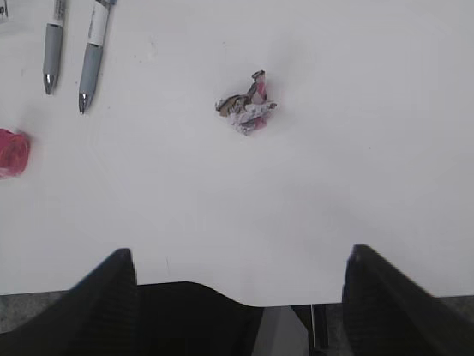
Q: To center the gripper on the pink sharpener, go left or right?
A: Left
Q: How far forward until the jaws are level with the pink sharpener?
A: 0.217 m
